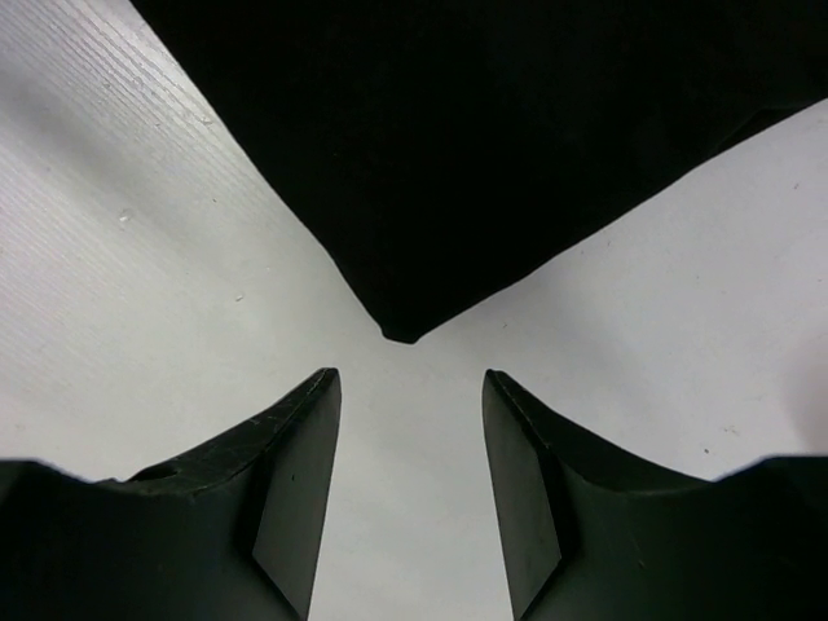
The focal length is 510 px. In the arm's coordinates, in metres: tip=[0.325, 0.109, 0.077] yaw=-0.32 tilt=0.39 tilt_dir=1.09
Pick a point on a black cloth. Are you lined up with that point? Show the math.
Black cloth: pixel (449, 141)
Spot straight below the gripper: (400, 281)
Gap right in the image: about 0.018 m
Gap up in the image: about 0.057 m
Image right, in the arm's axes = (cos(yaw), sin(yaw)) = (cos(-0.32), sin(-0.32)) = (0.949, -0.315)
Image up, in the arm's axes = (-sin(yaw), cos(yaw)) = (0.315, 0.949)
Move = gap right * image right + gap up * image up = 0.018 * (0.949, -0.315) + 0.057 * (0.315, 0.949) = (0.035, 0.048) m
Goal = tip + move = (0.325, 0.109) + (0.035, 0.048) = (0.360, 0.157) m
Distance to move = sqrt(0.035^2 + 0.048^2) = 0.059 m
Lined up (within 0.02 m)? 0.059 >= 0.02, so no
